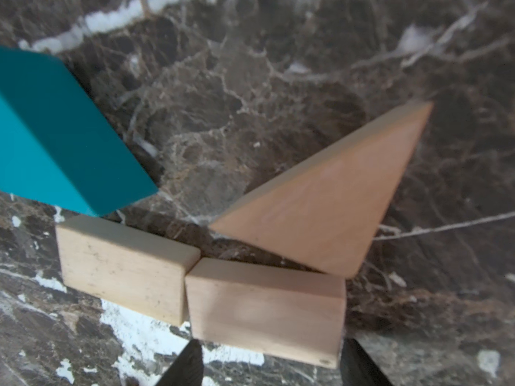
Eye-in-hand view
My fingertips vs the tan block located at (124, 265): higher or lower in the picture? Lower.
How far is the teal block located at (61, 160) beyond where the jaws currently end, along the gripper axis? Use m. Approximately 0.010 meters.
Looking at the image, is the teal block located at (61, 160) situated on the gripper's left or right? Left.
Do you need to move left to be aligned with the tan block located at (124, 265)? Yes.
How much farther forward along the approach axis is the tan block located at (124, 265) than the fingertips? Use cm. Approximately 1.8 centimeters.
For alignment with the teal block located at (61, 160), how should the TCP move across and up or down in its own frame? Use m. Left: 0.064 meters, up: 0.068 meters.
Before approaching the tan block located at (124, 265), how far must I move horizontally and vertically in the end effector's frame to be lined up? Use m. Left: 0.060 meters, up: 0.025 meters.
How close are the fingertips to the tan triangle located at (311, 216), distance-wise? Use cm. Approximately 6.2 centimeters.
